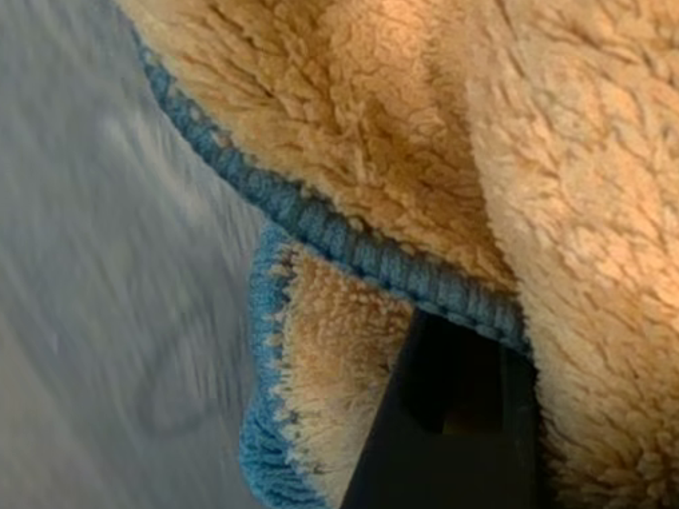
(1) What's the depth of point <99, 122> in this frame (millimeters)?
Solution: 330 mm
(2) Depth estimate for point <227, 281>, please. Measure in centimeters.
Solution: 37 cm
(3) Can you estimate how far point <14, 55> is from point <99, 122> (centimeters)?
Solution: 3 cm
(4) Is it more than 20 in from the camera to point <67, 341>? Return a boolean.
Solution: false
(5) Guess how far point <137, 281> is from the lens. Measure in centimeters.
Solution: 37 cm
